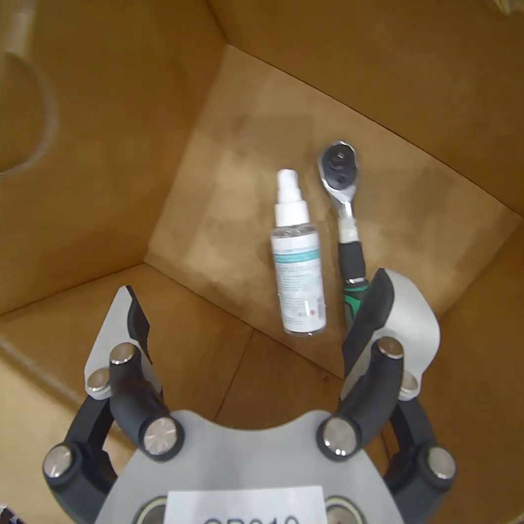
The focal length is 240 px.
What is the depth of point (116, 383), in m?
0.069
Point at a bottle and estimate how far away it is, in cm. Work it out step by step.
Location: (294, 237)
Endpoints: (288, 169), (304, 336)
Span in the image = √((304 - 288)² + (336 - 169)²) = 168 px
Real span ≈ 14.5 cm
Depth = focal length × real span / span in the image = 240 × 14.5 / 168 = 20.7 cm
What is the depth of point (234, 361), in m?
0.212
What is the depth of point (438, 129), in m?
0.148
